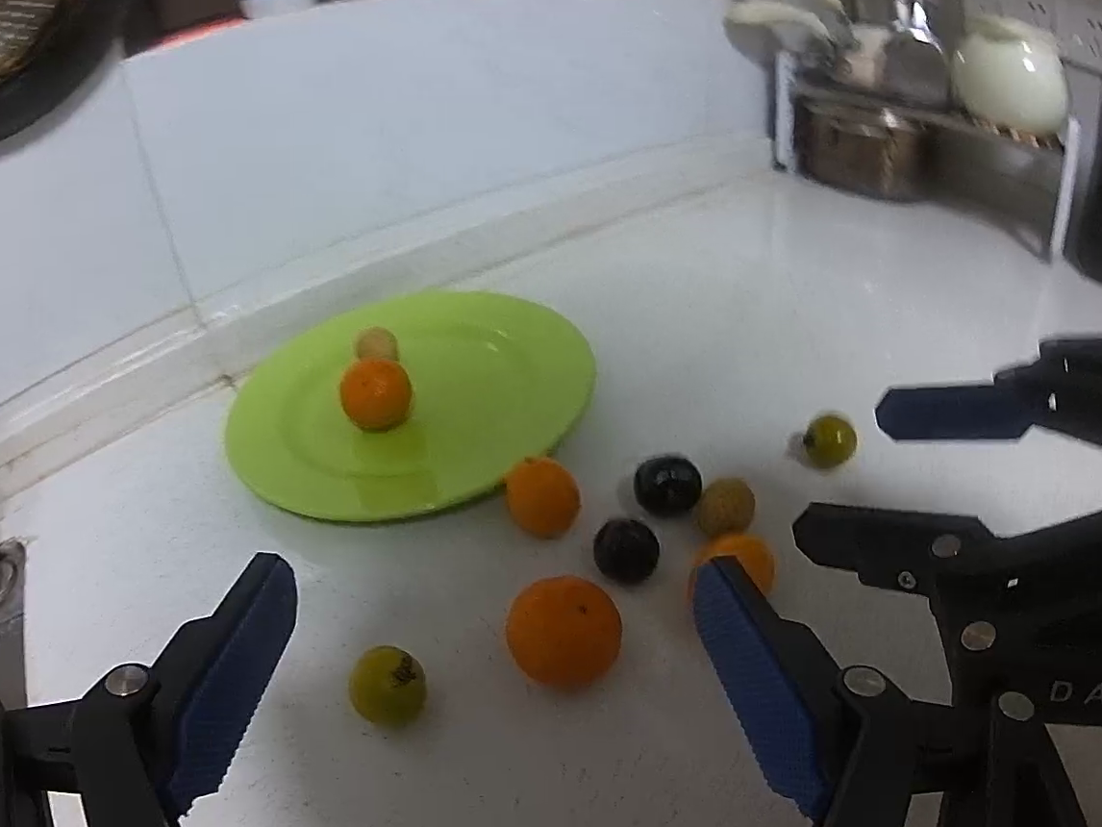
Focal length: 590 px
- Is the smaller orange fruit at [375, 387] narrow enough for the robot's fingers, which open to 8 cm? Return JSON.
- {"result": true}
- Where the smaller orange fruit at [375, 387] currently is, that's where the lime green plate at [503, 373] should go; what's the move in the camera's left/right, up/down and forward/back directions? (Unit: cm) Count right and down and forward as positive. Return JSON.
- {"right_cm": -6.8, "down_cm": 0.9, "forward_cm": -4.6}
